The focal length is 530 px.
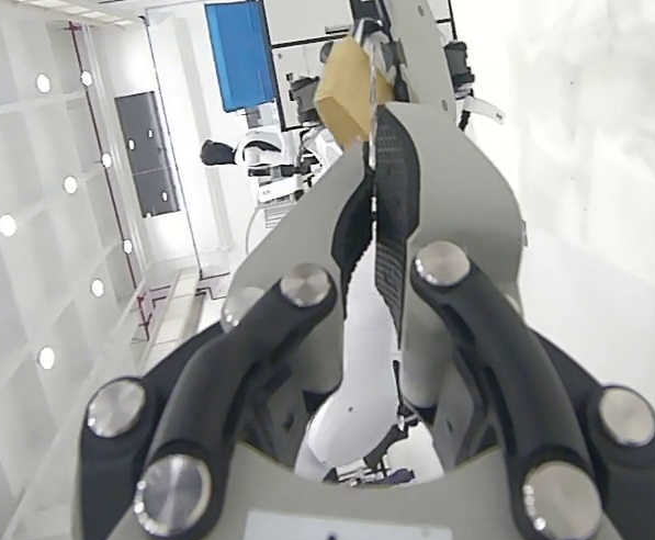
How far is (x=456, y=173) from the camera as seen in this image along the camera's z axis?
0.328ft

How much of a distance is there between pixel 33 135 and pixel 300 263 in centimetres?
608.8

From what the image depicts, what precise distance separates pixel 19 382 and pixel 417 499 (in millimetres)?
5424

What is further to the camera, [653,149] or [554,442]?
[653,149]

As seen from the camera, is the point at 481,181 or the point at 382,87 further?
the point at 382,87

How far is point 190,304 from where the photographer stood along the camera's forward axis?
6756 mm

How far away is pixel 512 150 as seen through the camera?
0.526m

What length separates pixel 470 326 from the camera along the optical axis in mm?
82

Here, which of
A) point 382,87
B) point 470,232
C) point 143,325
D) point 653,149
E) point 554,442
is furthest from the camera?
point 143,325

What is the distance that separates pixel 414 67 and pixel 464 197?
108 millimetres

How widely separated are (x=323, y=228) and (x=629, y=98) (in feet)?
1.062

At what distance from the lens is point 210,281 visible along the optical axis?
6.804m

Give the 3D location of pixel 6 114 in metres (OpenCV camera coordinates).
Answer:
(-3.011, -1.416, 4.848)

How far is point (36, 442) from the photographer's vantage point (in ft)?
16.164

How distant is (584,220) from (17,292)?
208.61 inches

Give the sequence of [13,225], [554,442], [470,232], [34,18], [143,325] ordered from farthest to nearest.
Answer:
[143,325] → [34,18] → [13,225] → [470,232] → [554,442]

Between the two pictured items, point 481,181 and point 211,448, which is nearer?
point 211,448

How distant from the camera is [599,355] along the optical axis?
72.75 inches

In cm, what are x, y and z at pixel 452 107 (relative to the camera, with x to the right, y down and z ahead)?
(5.4, -6.6, 20.6)

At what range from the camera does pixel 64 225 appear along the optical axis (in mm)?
5703

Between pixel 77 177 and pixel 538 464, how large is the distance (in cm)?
669.0

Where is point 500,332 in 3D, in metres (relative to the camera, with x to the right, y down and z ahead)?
(0.027, 0.009, 0.080)

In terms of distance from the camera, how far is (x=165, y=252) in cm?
679.2
